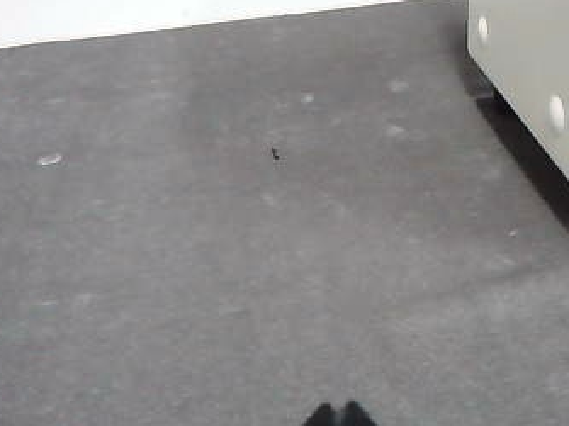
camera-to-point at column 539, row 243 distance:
36.0 centimeters
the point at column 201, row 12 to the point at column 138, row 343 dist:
43.4 centimeters
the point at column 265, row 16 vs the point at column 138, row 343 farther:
The point at column 265, row 16
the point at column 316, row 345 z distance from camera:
31.8 centimeters
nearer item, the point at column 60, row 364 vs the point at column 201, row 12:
The point at column 60, row 364
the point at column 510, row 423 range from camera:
26.9 centimeters
